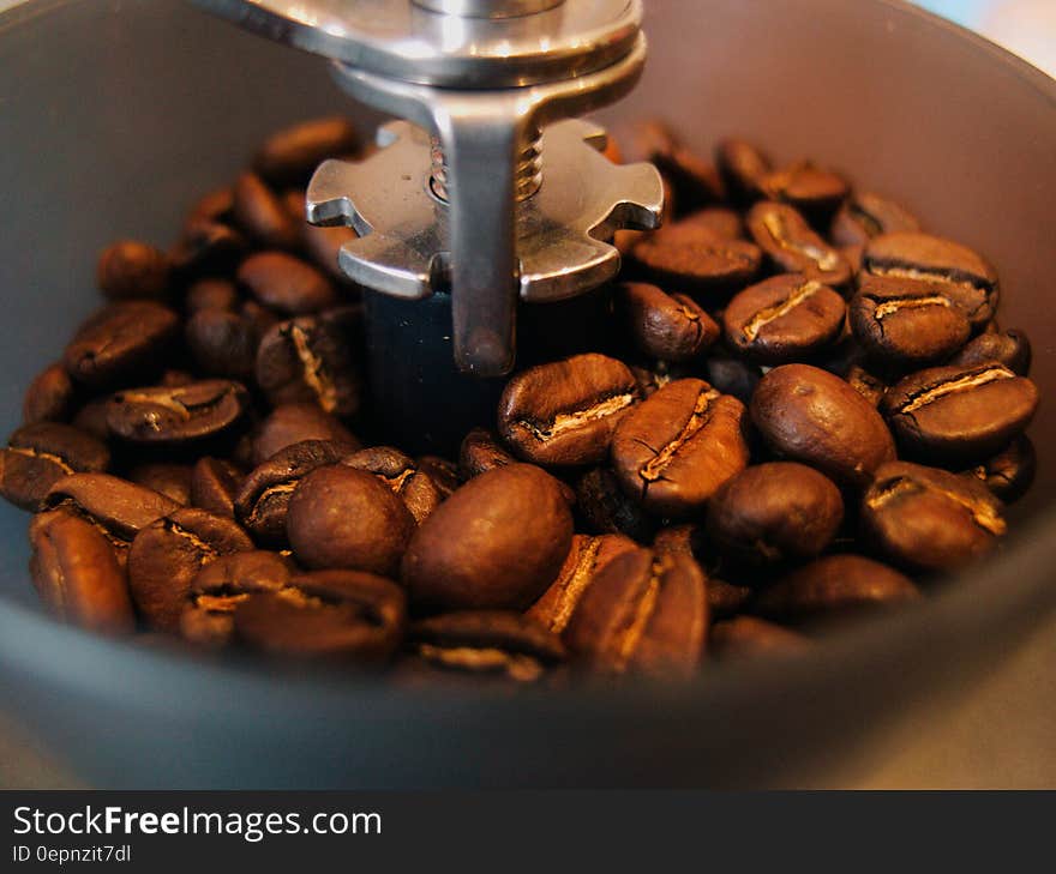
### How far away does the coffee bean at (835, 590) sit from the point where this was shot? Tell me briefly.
Around 105mm.

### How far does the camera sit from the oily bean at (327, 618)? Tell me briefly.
About 99mm.

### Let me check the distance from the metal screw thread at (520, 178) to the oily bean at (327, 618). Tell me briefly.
My estimate is 42mm.

